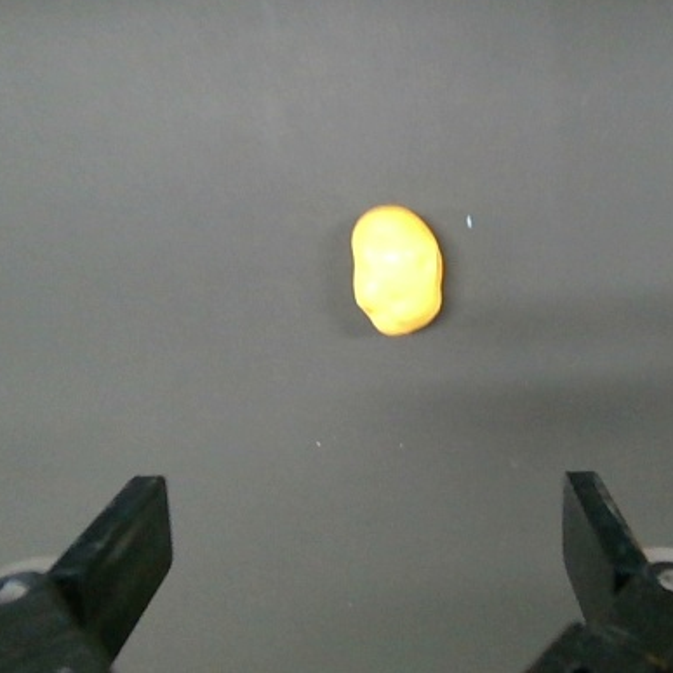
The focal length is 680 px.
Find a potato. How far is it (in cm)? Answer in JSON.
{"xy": [397, 272], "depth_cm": 48.0}
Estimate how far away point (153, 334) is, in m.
0.536
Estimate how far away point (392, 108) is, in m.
0.509
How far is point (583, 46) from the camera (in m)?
0.501
